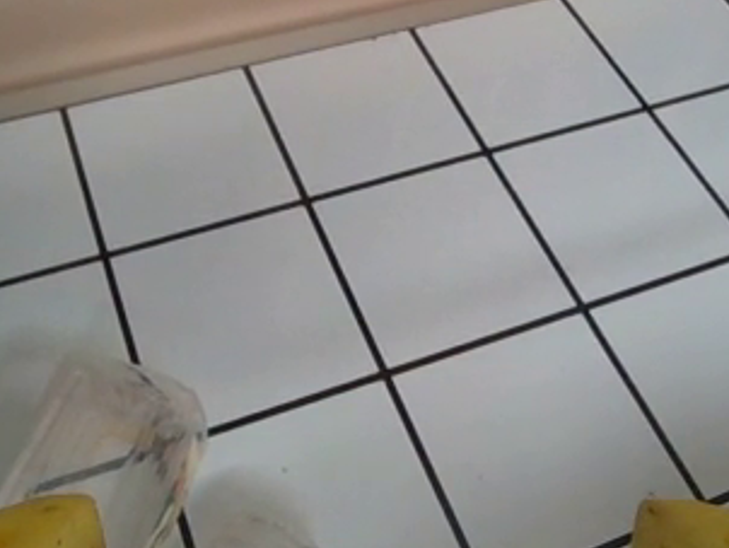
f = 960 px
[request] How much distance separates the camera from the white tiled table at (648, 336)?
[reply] 442 mm.
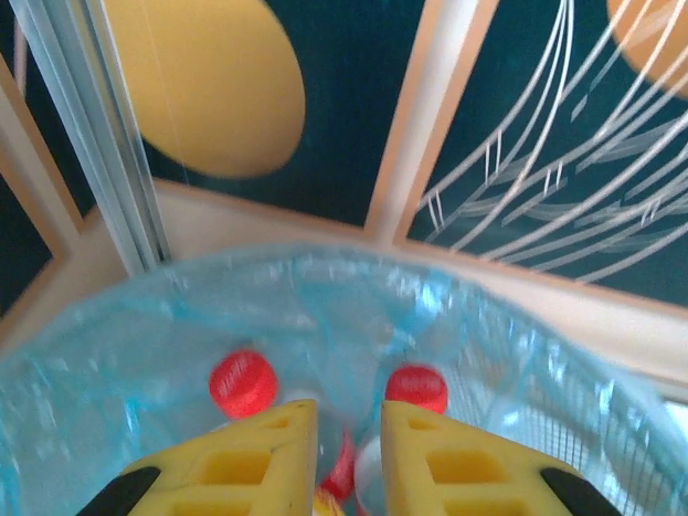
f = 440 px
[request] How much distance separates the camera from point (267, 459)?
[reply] 68 mm.
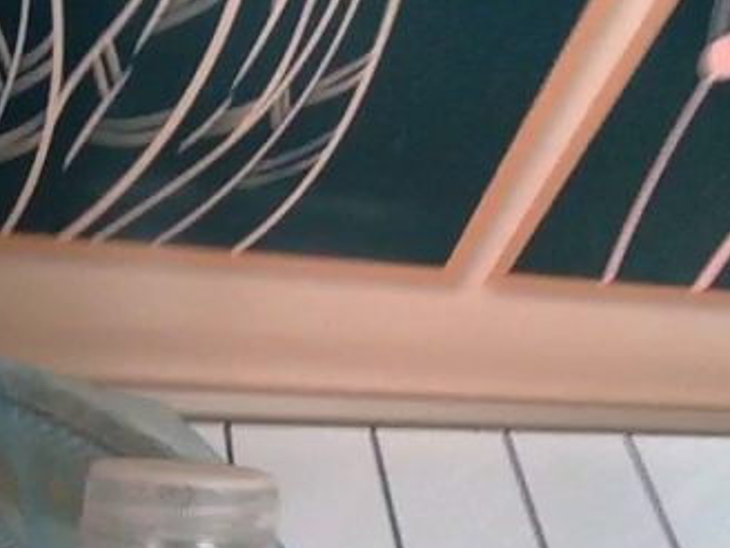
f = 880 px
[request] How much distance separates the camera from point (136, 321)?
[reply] 533 mm.
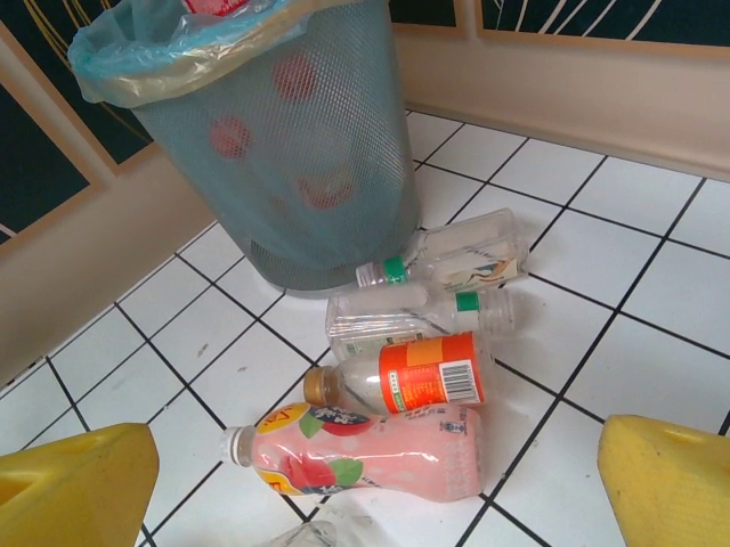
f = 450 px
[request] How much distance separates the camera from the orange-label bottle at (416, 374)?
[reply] 343 mm.
